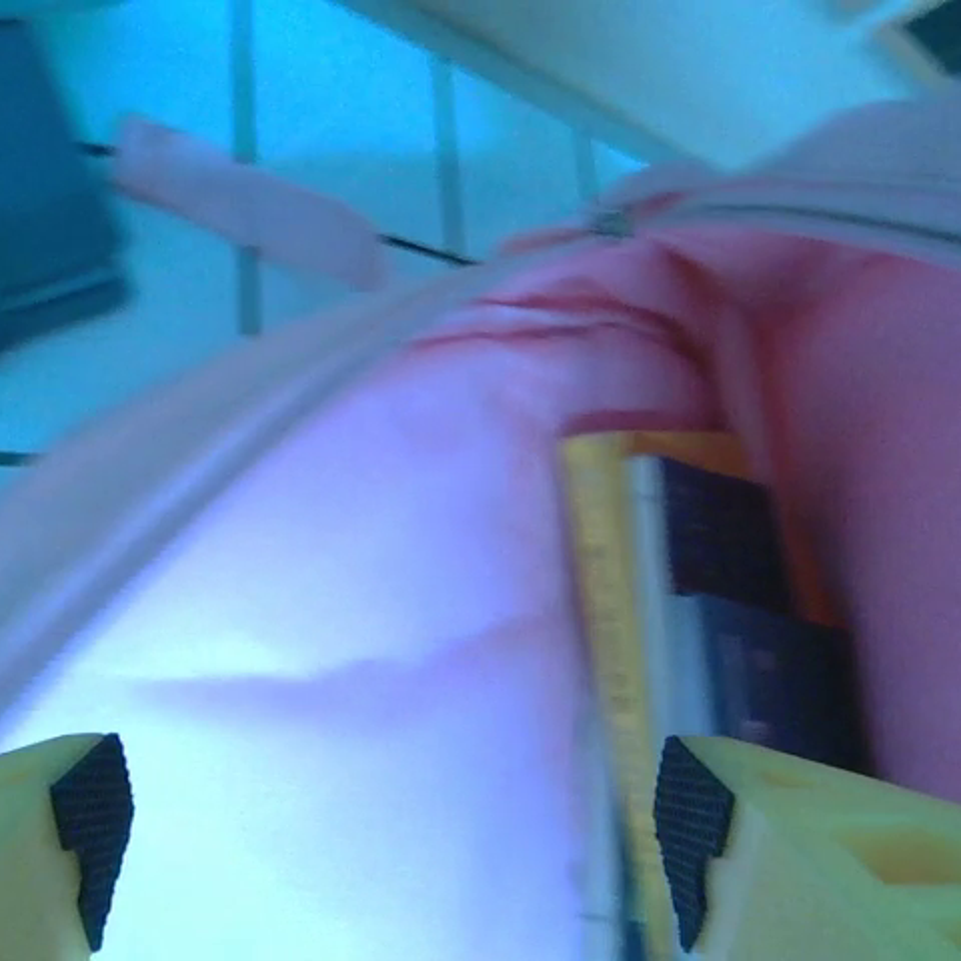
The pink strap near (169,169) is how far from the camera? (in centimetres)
25.8 centimetres.
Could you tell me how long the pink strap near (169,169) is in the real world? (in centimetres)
10.6 centimetres.
